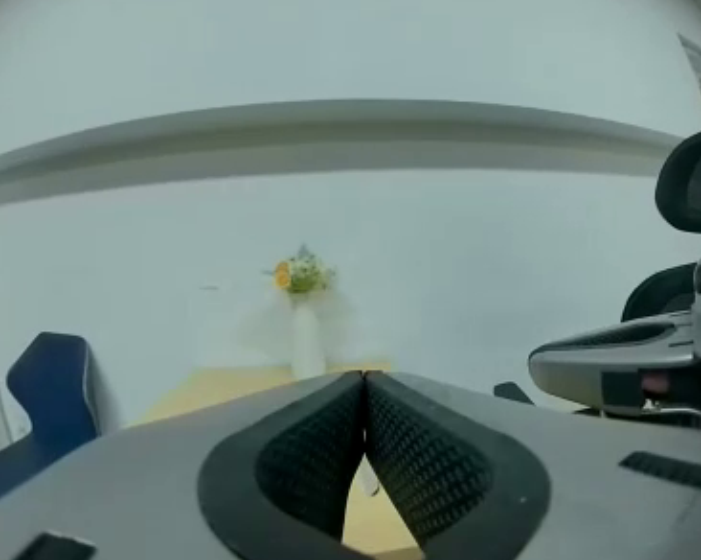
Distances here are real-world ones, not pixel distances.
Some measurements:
Next, the distance between pixel [407, 472] and pixel [428, 154].

39.2 inches

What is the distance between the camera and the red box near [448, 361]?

not in this picture

Camera-to-pixel [123, 35] range?

25.4 inches

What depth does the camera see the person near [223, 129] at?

person not found

